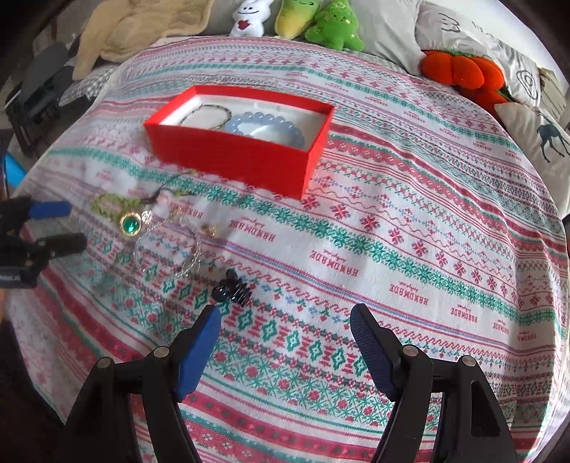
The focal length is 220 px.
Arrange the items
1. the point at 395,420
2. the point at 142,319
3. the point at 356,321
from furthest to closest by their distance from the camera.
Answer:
the point at 142,319
the point at 356,321
the point at 395,420

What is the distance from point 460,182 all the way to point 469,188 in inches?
0.71

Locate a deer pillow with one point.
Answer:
(537, 131)

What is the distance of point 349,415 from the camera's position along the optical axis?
115 millimetres

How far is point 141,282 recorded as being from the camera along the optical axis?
14.6 centimetres

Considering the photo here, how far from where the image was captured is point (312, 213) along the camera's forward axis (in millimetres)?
185

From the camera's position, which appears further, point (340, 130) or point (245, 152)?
point (340, 130)

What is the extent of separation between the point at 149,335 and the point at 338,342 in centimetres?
13.8

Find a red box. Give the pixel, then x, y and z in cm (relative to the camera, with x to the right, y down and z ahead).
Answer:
[242,162], at (-3.7, -7.5, 17.5)

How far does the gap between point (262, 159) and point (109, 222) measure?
6.52 inches

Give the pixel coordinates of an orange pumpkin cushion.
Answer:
(463, 72)

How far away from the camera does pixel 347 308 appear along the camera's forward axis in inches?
6.05

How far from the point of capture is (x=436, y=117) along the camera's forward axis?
266mm

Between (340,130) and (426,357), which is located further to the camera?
(340,130)

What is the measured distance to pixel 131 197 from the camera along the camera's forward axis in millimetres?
185

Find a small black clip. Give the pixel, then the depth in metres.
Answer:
(233, 289), 0.142 metres

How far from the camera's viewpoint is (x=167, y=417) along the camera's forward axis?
42 mm

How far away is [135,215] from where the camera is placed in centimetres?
16.4

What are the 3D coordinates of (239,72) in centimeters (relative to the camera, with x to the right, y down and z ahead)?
(-8.6, -33.0, 30.1)

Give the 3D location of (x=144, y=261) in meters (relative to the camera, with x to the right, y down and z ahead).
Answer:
(-0.117, 0.010, 0.155)

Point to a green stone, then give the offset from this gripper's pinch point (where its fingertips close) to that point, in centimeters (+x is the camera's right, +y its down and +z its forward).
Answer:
(130,224), offset (-14.0, -6.0, 3.2)

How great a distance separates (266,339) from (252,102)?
231 mm

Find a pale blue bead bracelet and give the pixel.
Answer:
(265, 124)
